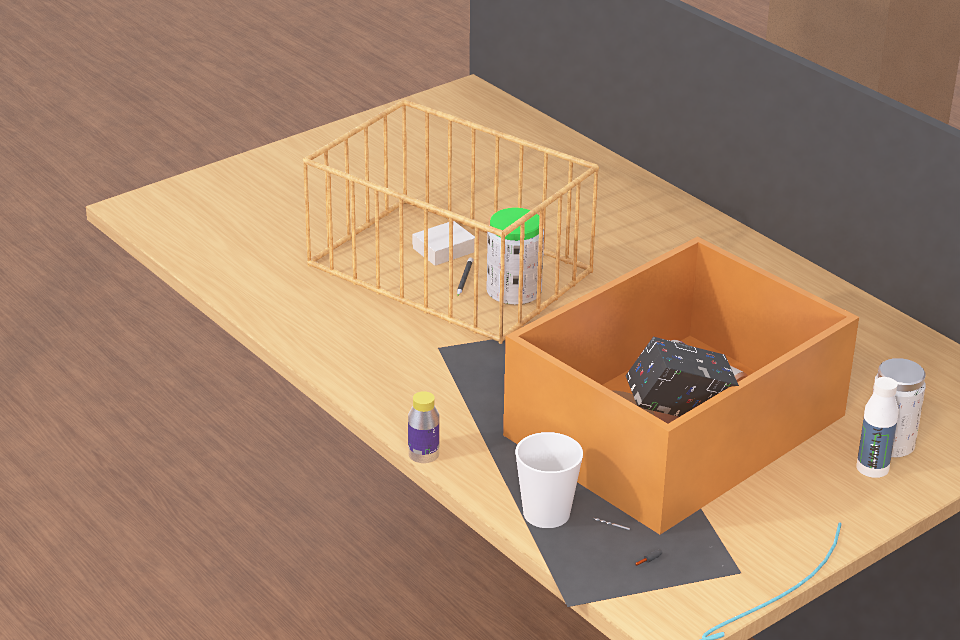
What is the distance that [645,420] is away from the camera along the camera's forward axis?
246.3 centimetres

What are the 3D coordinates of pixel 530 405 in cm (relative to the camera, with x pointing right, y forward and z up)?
(7.0, 263.6, -11.8)

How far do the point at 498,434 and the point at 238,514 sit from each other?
130.7 centimetres

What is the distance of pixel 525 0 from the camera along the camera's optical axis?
3.486 meters

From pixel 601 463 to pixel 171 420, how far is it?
1.798 m

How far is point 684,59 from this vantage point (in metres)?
3.199

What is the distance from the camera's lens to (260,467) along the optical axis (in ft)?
13.190

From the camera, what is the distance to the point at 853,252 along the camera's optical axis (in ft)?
9.967

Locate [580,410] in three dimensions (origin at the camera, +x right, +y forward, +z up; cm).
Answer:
(13.5, 255.6, -12.2)

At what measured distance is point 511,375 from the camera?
2.642 metres

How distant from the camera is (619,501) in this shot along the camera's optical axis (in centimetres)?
256.8

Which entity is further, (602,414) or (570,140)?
(570,140)

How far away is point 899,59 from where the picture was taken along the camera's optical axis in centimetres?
456.1

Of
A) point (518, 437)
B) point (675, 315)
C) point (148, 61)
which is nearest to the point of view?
point (518, 437)

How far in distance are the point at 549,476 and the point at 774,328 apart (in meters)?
0.499

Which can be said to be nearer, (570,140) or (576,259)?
(576,259)

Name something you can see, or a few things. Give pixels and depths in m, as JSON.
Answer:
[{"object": "box", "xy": [677, 377], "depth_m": 2.488}]

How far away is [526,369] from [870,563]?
52.8 cm
